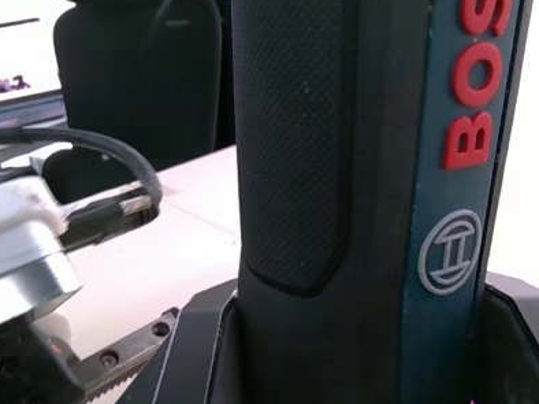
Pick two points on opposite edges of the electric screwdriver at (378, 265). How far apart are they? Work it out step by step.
Real size ≈ 3.4 cm
Edge pixels: (241, 265), (484, 265)
Apparent size = 484 − 241 = 243 px
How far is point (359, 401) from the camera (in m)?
0.075
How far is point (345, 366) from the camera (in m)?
0.073
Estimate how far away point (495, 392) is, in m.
0.076
